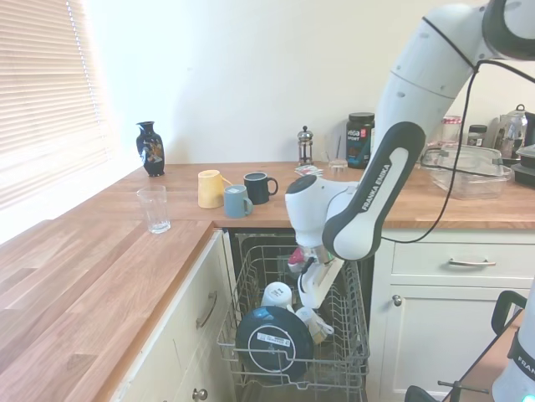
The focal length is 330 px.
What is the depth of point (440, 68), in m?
0.468
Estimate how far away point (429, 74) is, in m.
0.475
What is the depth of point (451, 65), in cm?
46.6
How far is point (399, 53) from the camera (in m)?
0.511
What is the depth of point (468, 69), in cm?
47.6
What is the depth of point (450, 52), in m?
0.459
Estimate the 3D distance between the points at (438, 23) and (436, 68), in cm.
5.8
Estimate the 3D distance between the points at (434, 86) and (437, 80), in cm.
0.9
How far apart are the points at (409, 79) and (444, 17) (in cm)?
8.6
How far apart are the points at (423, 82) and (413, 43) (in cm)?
6.0
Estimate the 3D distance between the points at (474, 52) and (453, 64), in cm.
3.4
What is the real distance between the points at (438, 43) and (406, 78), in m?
0.057
